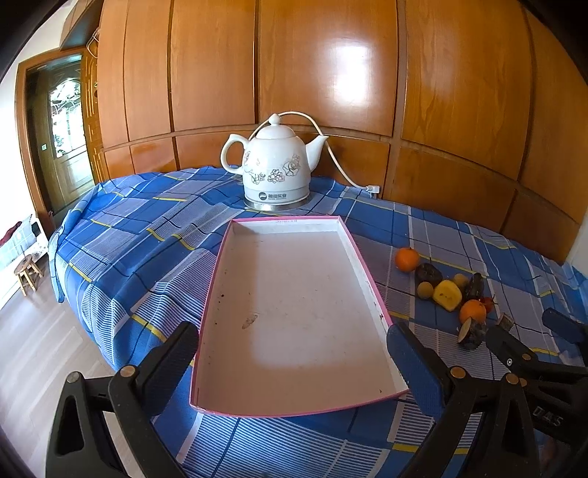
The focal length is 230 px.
<question>Taking depth into account, what's the distance between the kettle at column 274, row 166 and point column 164, row 160 (millimeters)?</question>
<answer>670 mm.</answer>
<question>Is the tray at column 294, row 313 further back in the scene than the kettle at column 274, row 166? Return a boolean.</question>
<answer>False</answer>
<question>Determine the distance from the tray at column 294, row 313 to point column 275, row 116. Measure in millimeters.</question>
<answer>388 mm.</answer>
<question>From point column 144, row 335, how far is point column 206, row 346 (millimeters)?</question>
<answer>96 mm.</answer>
